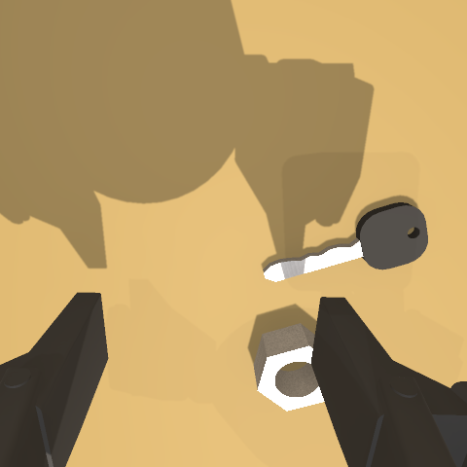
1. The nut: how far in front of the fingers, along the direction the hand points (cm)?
2.1 centimeters
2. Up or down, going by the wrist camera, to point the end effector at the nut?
down
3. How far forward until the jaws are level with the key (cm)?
2.5 centimeters
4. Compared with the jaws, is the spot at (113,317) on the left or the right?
left
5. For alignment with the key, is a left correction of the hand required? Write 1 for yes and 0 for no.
0
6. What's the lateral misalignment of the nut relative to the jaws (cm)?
right 3.0 centimeters
